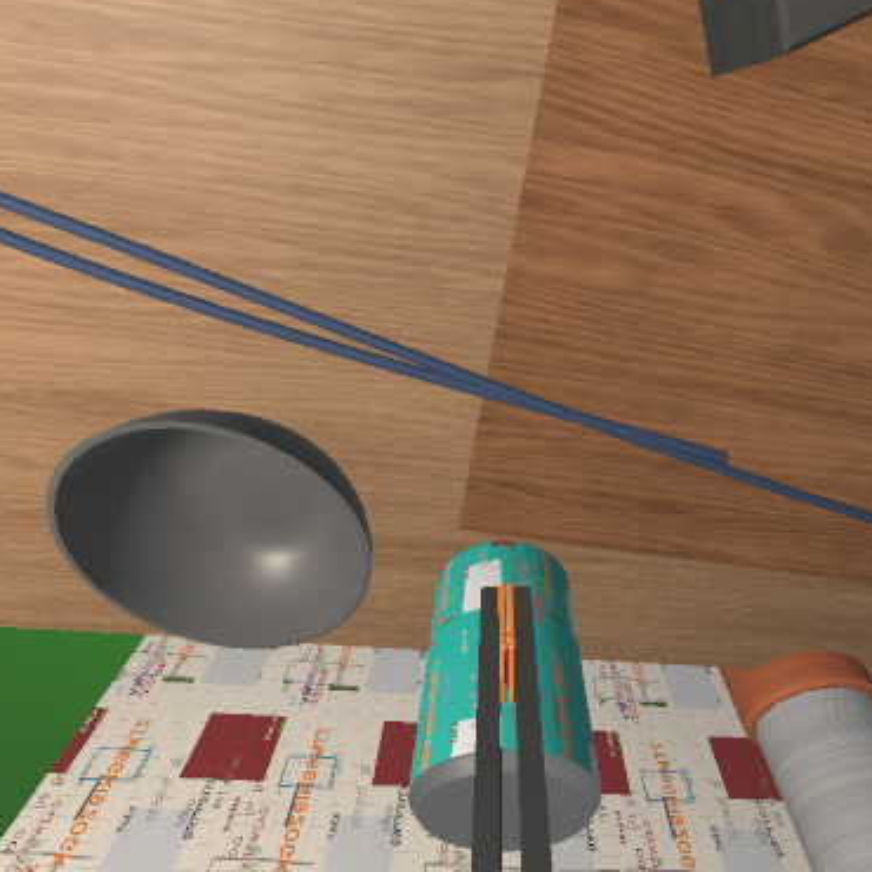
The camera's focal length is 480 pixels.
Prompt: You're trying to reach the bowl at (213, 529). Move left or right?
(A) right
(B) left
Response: B

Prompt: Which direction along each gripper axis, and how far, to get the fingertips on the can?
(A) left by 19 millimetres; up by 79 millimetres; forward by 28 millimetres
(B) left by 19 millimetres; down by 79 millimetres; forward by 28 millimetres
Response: B

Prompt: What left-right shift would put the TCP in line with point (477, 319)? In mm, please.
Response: left by 10 millimetres

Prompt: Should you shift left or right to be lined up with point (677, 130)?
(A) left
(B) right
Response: B

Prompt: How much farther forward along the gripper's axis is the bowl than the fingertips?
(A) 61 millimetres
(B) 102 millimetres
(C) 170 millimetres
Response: B

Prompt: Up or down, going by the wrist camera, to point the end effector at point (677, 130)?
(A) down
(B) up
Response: B

